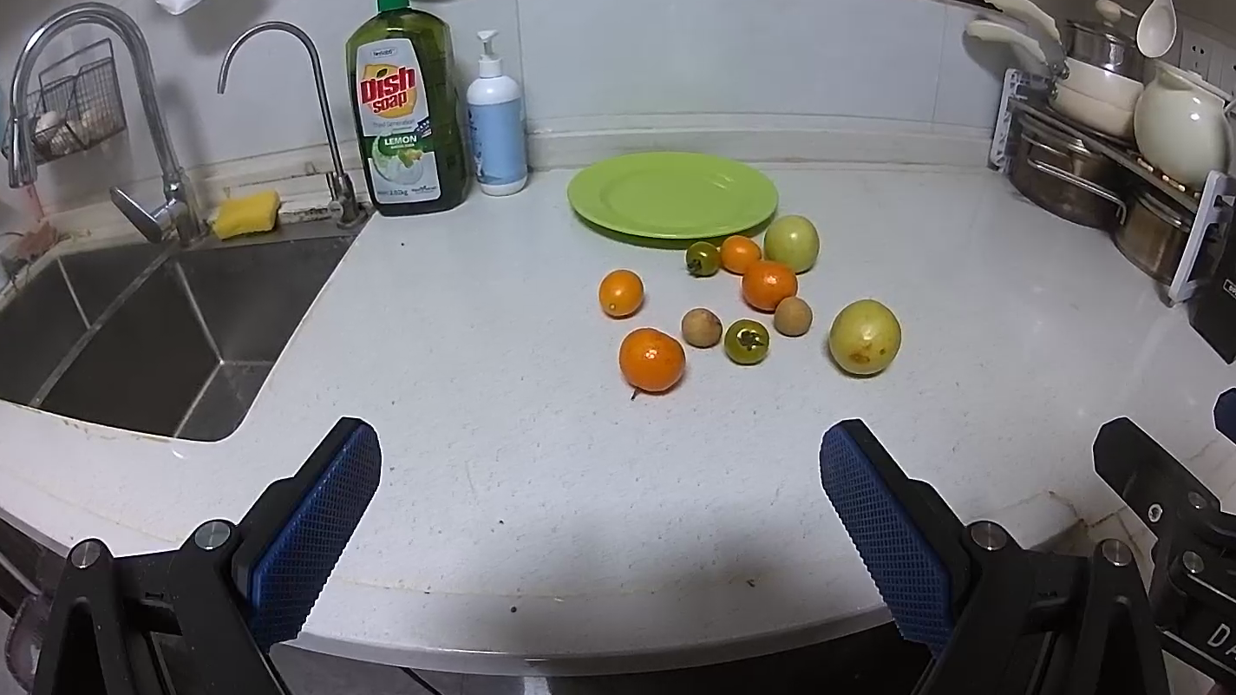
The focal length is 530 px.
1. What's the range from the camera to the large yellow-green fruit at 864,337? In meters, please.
approx. 0.310 m
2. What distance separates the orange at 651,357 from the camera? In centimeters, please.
approx. 31.5 cm
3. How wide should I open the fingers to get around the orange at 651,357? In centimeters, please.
approx. 4.0 cm
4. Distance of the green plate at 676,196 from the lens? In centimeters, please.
approx. 57.5 cm
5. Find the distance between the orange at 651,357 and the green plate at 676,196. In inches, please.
approx. 11.7 in
